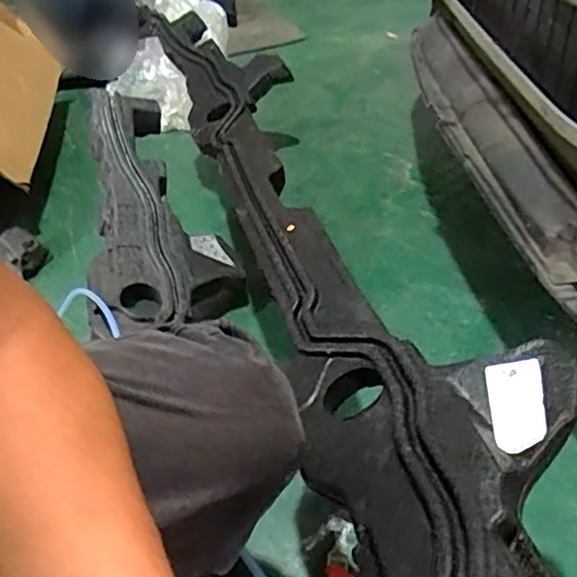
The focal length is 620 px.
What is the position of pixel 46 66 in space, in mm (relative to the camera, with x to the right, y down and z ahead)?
(-598, -547, 1521)

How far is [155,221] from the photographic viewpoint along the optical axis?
3.125ft

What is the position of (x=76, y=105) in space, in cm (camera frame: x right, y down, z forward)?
(-56.3, -48.6, 163.9)

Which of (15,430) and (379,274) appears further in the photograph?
(379,274)

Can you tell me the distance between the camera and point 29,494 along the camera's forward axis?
0.975 ft

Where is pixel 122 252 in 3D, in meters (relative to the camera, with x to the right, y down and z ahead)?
(-0.245, -0.053, 0.911)

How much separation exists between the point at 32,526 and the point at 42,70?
4.783 ft

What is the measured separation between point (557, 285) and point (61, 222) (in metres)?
0.949

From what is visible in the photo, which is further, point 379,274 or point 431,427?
point 379,274

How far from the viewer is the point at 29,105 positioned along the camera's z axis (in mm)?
1482

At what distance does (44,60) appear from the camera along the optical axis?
1525 millimetres

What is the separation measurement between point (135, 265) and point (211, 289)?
0.388 ft

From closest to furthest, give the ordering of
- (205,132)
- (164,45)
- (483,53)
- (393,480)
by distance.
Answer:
(393,480)
(483,53)
(205,132)
(164,45)

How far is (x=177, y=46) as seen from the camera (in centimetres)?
146.9

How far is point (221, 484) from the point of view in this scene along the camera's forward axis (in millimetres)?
403

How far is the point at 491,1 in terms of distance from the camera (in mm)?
1306

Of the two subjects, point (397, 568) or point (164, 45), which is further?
point (164, 45)

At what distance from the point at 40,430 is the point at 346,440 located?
0.878 feet

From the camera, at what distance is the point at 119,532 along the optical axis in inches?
11.65

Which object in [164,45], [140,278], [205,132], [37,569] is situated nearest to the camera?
[37,569]

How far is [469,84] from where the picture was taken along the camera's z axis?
1041 millimetres

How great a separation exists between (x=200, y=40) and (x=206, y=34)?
3.3 centimetres

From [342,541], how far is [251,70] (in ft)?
3.576
